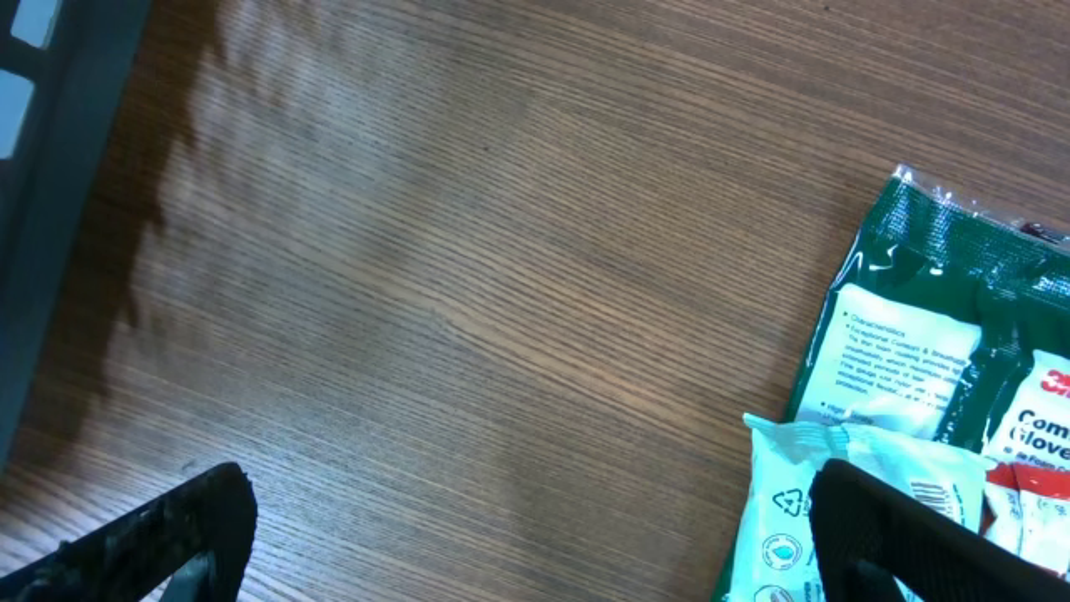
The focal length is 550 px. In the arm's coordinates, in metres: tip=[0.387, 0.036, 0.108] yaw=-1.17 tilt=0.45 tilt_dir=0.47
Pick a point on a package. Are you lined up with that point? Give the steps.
Package: at (933, 470)
Going straight down, the gripper lands at: (545, 387)
Gap right in the picture ~ 0.134 m
Gap up in the picture ~ -0.023 m
Picture right, in the arm's axes = (cos(yaw), sin(yaw)) = (cos(-1.17), sin(-1.17)) = (0.390, -0.921)
Picture up, in the arm's axes = (-sin(yaw), cos(yaw)) = (0.921, 0.390)
Move = gap right * picture right + gap up * picture up = 0.134 * (0.390, -0.921) + (-0.023) * (0.921, 0.390) = (0.031, -0.132) m
Goal = tip + move = (0.387, 0.036) + (0.031, -0.132) = (0.418, -0.096) m
Distance to move = sqrt(0.031**2 + (-0.132)**2) = 0.136 m
Lined up (within 0.02 m)? 0.136 >= 0.02, so no
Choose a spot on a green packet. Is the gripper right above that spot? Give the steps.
Green packet: at (938, 352)
Going straight down, the gripper lands at: (545, 387)
Gap right in the picture ~ 0.146 m
Gap up in the picture ~ 0.016 m
Picture right, in the arm's axes = (cos(yaw), sin(yaw)) = (cos(-1.17), sin(-1.17)) = (0.390, -0.921)
Picture up, in the arm's axes = (-sin(yaw), cos(yaw)) = (0.921, 0.390)
Move = gap right * picture right + gap up * picture up = 0.146 * (0.390, -0.921) + 0.016 * (0.921, 0.390) = (0.072, -0.128) m
Goal = tip + move = (0.387, 0.036) + (0.072, -0.128) = (0.459, -0.092) m
Distance to move = sqrt(0.072**2 + (-0.128)**2) = 0.147 m
Lined up (within 0.02 m)? 0.147 >= 0.02, so no
